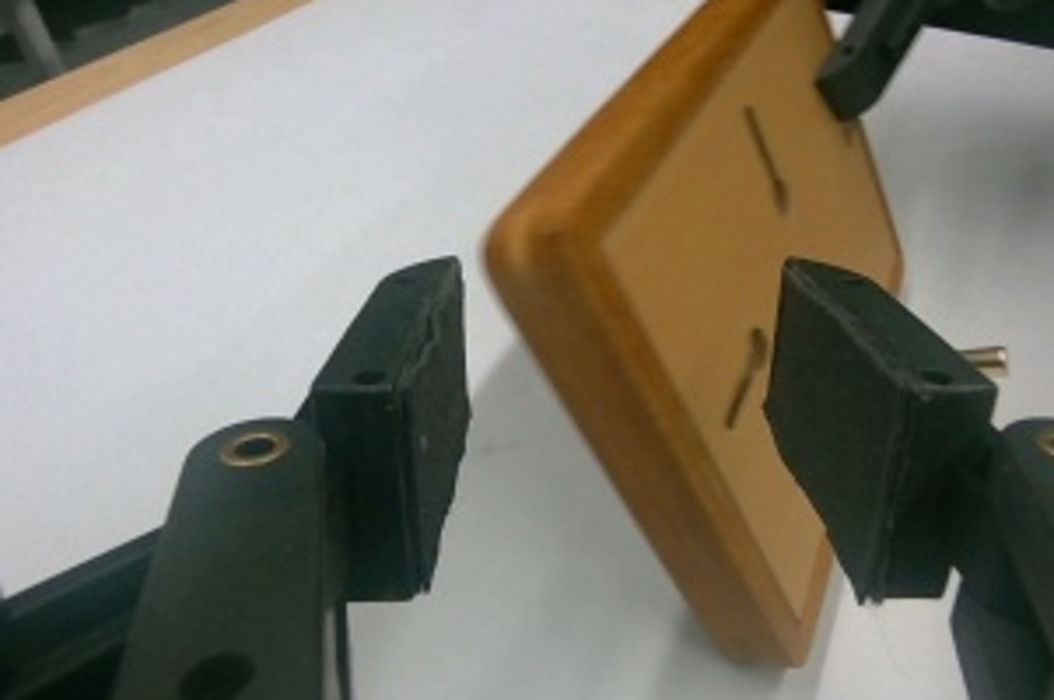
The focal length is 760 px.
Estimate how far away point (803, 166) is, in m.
0.21
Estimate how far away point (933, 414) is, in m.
0.08
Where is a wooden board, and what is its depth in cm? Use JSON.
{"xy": [709, 337], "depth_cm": 15.3}
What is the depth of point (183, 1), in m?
2.08
